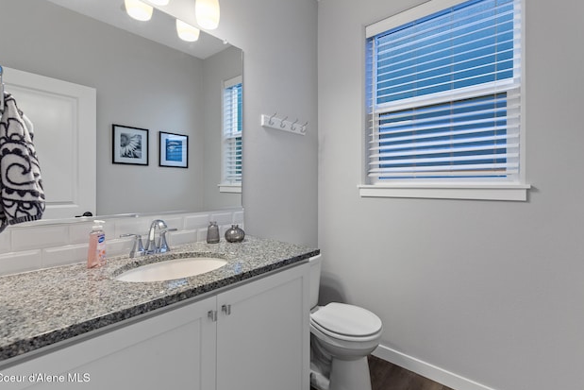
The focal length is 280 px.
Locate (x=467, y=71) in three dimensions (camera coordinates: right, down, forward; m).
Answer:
(1.03, -0.72, 1.64)

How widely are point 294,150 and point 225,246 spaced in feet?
3.05

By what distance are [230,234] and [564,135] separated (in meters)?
1.72

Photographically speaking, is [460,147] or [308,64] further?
[308,64]

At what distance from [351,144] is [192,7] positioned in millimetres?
1272

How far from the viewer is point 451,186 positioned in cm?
165

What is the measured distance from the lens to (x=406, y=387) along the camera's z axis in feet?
5.54

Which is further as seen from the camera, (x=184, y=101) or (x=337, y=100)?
(x=337, y=100)

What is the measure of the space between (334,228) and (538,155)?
1.29 m

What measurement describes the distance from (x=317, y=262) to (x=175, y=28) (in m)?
1.55

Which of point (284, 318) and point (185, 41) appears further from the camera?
point (185, 41)

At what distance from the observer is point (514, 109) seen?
149 centimetres

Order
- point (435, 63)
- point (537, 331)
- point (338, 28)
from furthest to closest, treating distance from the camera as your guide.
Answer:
point (338, 28) → point (435, 63) → point (537, 331)

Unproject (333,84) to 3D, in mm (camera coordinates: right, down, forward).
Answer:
(320, -848, 2161)

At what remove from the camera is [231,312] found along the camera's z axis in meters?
0.99

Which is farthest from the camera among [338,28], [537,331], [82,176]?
[338,28]

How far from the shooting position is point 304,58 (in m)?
2.12

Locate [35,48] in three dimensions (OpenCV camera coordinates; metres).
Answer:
(-0.91, -0.52, 1.02)

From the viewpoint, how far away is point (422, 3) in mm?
1736

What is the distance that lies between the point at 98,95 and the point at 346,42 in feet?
5.45

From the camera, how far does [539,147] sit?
1403mm

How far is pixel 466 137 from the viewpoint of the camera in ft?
5.44

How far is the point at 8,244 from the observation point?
960 mm
